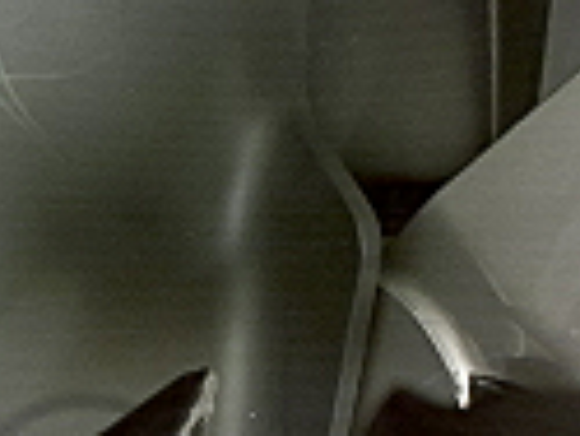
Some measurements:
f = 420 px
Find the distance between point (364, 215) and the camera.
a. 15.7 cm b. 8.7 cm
a
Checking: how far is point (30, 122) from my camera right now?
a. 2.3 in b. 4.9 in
b
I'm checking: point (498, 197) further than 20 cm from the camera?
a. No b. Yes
a
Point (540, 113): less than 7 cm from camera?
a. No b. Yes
a
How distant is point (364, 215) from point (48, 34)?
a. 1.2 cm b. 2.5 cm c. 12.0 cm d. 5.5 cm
c
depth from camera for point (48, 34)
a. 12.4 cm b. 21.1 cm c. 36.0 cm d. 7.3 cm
a
